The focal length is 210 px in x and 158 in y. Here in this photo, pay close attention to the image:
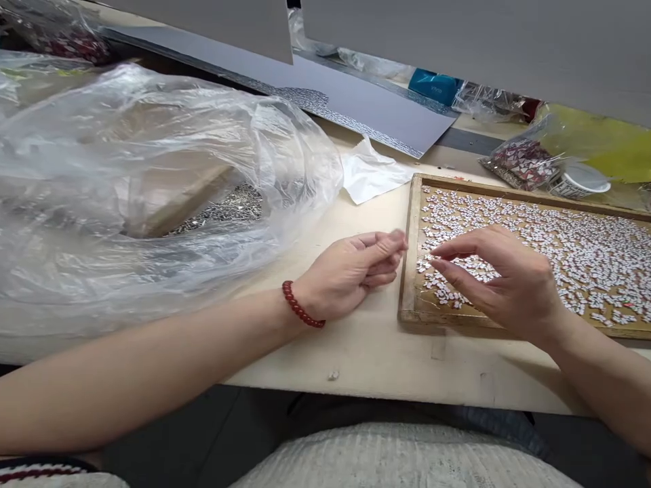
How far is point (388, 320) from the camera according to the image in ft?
0.735

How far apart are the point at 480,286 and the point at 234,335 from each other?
0.599ft

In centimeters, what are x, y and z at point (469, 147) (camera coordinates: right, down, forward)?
(28.1, -25.9, 36.4)

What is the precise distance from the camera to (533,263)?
0.348ft

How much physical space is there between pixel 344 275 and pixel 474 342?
18.3cm

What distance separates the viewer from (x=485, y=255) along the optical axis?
126mm

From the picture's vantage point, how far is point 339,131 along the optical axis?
1.220 feet

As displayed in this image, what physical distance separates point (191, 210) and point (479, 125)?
0.570 m

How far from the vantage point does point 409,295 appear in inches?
8.39

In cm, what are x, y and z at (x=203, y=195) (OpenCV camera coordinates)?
(-13.0, -7.4, 29.7)

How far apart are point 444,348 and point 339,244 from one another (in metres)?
0.183

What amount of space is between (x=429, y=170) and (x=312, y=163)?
8.86 inches

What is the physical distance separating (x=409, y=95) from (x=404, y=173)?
31.4 centimetres

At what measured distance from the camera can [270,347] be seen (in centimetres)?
19.8

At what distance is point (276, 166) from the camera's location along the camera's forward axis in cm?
20.0

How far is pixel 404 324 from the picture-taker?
0.219 m

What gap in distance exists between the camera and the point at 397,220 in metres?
0.292

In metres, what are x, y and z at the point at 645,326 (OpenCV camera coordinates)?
(0.417, 0.149, 0.173)
